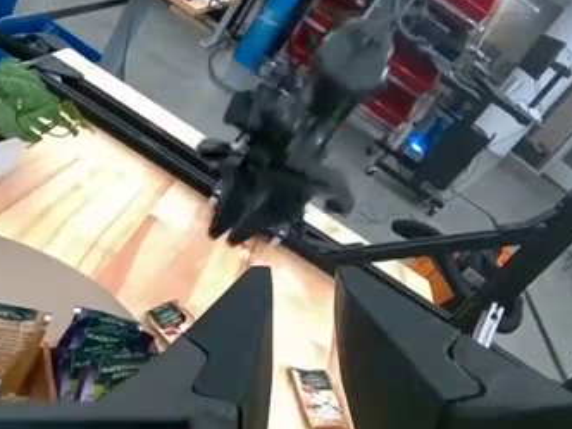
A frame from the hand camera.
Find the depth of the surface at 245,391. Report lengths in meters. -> About 0.064 meters.
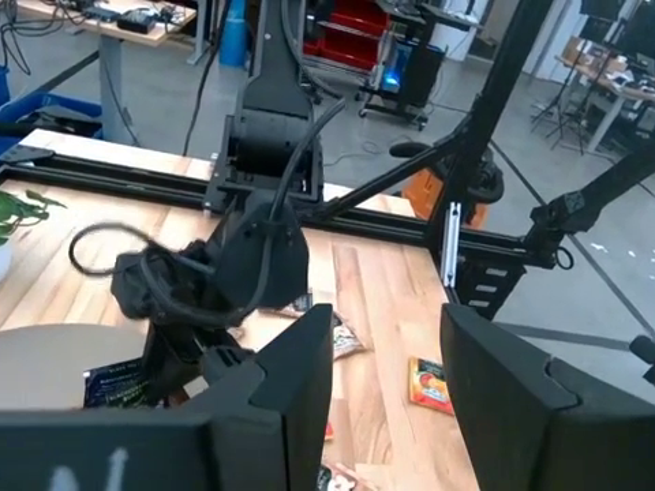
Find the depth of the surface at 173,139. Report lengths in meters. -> About 2.806 meters.
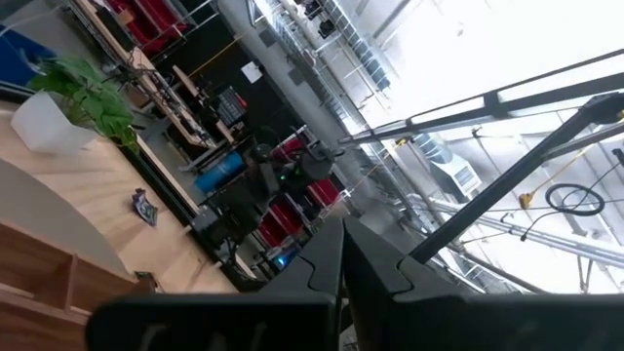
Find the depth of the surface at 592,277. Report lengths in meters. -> About 3.085 meters.
